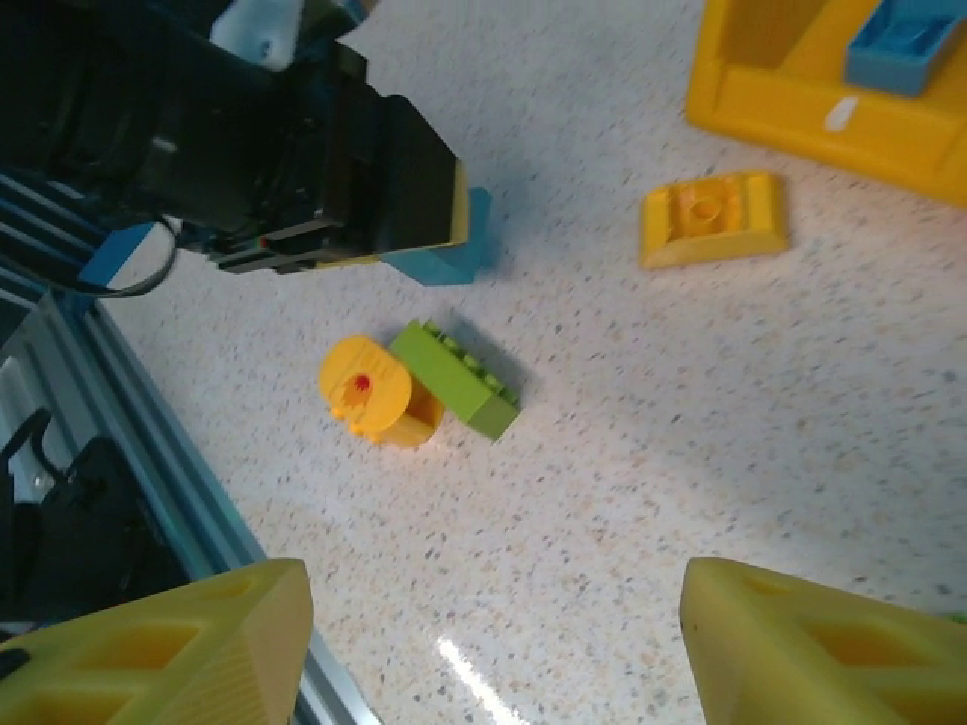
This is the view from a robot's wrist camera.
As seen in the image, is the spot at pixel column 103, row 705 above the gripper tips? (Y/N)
N.

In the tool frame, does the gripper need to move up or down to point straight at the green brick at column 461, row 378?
It's down.

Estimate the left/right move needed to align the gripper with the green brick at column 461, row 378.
Best guess: 1.3 cm to the left.

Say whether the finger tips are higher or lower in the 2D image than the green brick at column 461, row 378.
In the 2D image, the finger tips appear lower than the green brick at column 461, row 378.

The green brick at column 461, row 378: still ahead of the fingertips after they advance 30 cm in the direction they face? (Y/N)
N

